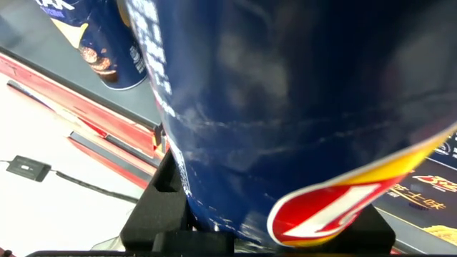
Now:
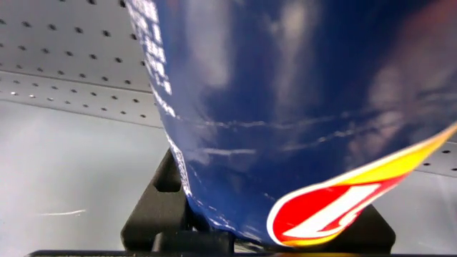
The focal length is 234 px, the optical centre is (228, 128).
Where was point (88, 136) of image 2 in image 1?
out of view
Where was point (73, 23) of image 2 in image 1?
out of view
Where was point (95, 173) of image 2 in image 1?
out of view
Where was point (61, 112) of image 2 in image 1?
out of view
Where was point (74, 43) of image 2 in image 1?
out of view
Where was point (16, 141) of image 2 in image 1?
out of view
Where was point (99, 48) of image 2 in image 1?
out of view
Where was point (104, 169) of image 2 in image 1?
out of view
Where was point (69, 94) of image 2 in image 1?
out of view
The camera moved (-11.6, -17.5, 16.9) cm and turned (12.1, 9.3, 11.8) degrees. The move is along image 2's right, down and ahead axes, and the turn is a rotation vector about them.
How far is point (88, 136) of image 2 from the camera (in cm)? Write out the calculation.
In image 1: out of view, so can't triangulate
Depth by eye ≈ 29.2 cm
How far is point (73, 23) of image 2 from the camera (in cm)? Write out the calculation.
In image 1: out of view, so can't triangulate
Depth by eye ≈ 19.2 cm
